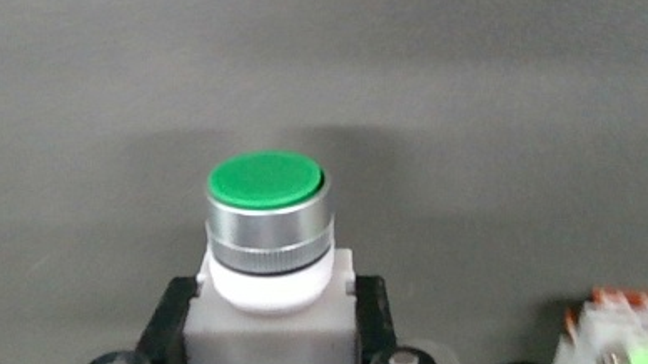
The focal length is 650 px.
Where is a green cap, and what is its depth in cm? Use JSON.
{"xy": [256, 181], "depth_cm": 13.9}
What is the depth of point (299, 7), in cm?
17.4
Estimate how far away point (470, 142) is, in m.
0.186
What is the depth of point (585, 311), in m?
0.194
